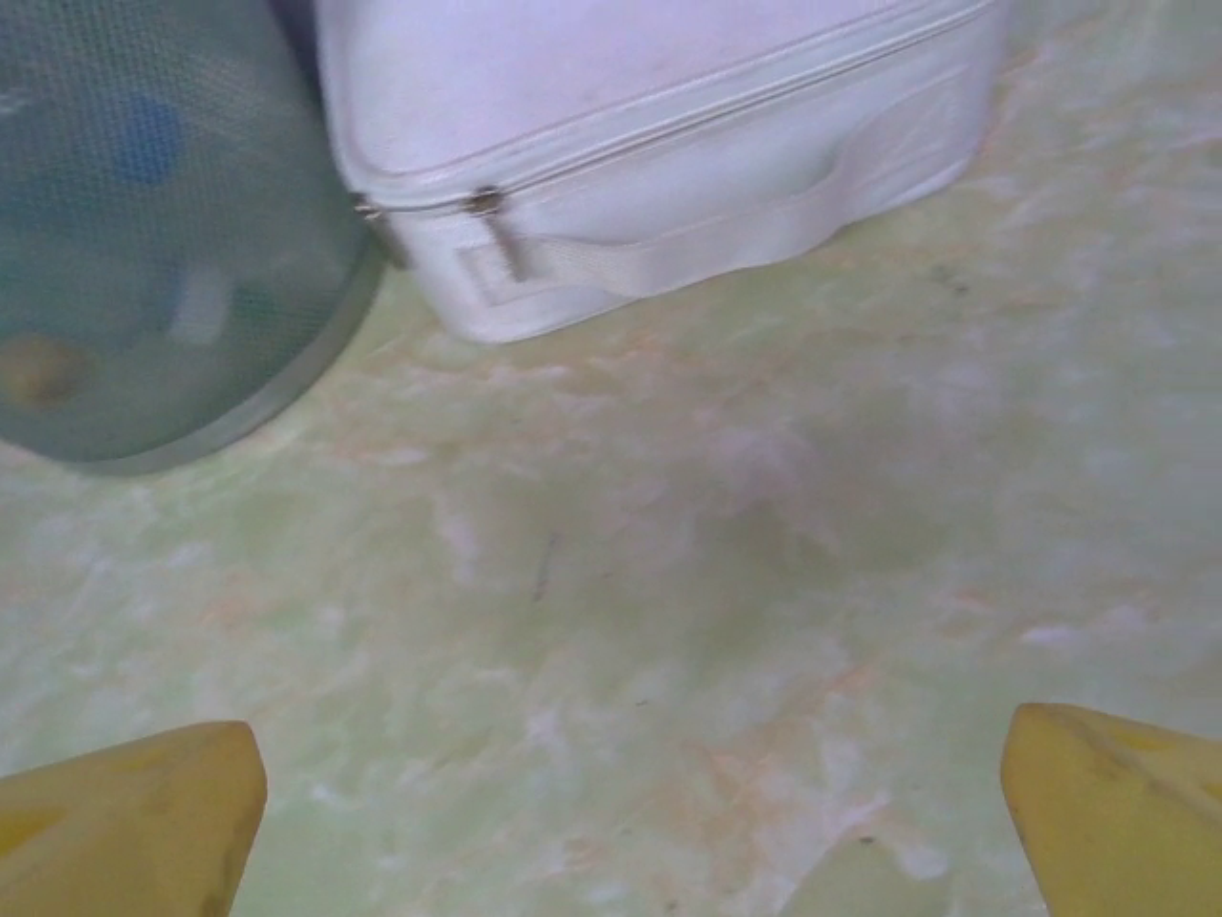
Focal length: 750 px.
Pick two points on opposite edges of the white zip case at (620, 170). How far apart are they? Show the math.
Actual size ~ 24.1 cm
Edges: (342, 170), (961, 170)
Size in pixels = 961 - 342 = 619 px
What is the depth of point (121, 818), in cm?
7.0
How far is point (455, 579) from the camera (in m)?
0.278
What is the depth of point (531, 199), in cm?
24.7
